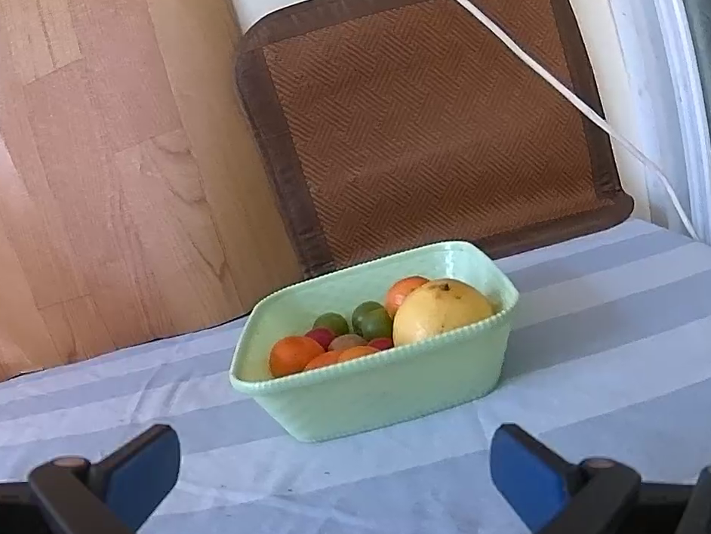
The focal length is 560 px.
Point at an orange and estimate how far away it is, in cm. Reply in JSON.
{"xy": [292, 354], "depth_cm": 35.3}
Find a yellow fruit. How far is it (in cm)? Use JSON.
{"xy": [439, 307], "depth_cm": 30.6}
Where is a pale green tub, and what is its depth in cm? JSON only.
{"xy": [456, 368], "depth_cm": 29.2}
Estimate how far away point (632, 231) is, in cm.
48.0
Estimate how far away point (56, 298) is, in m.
0.62
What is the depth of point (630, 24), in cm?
50.7
